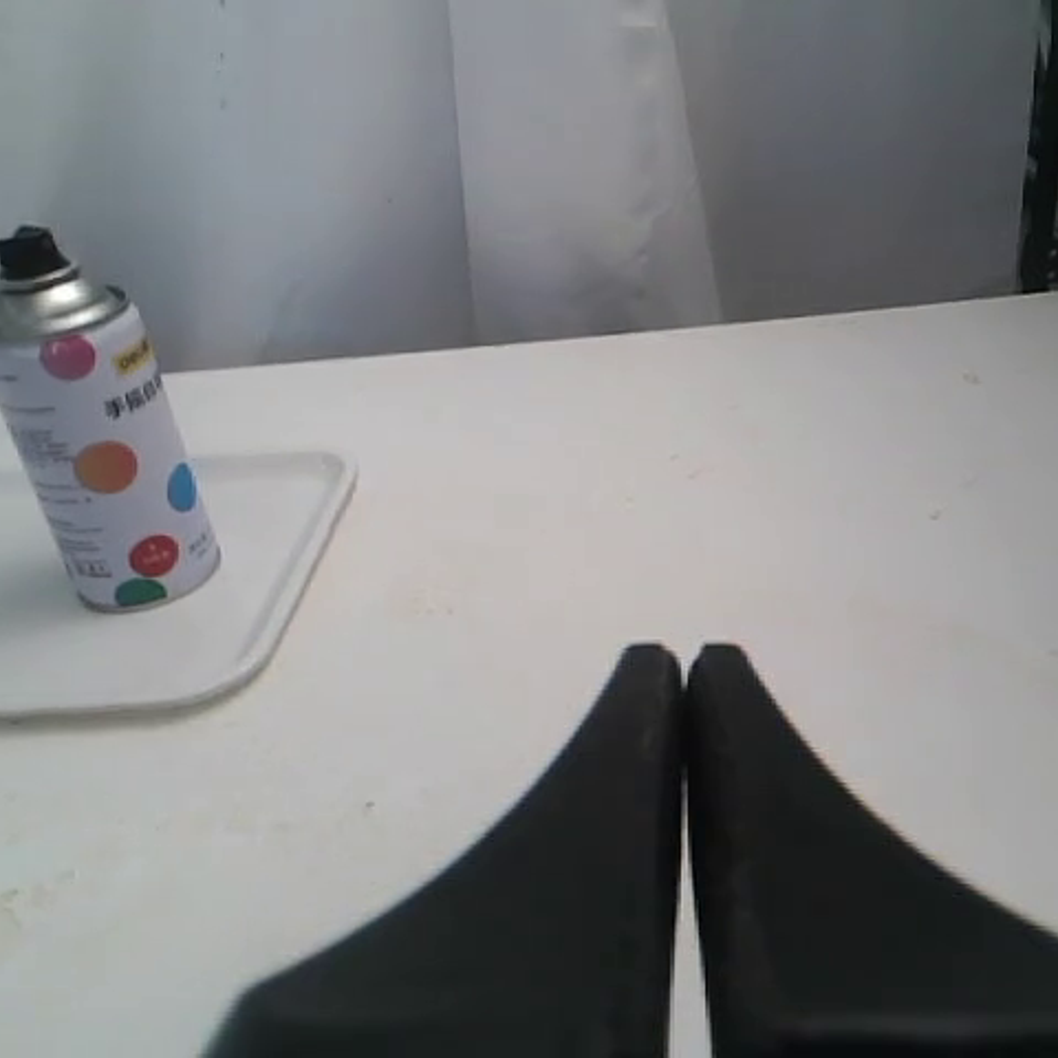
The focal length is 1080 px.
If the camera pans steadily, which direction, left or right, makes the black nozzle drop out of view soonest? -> Right
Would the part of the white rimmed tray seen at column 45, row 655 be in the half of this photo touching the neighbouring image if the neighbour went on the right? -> No
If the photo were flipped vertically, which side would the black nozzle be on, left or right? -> Left
